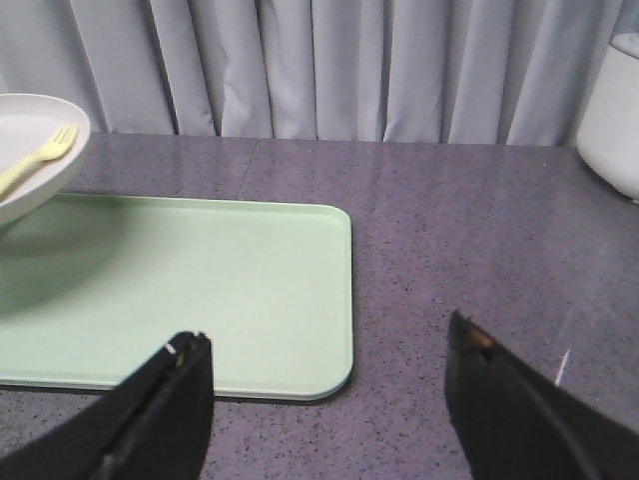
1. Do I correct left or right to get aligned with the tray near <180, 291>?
Left
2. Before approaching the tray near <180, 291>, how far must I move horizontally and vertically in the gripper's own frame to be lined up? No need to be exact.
Left 0.13 meters, down 0.13 meters
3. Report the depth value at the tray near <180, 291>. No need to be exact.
~0.44 meters
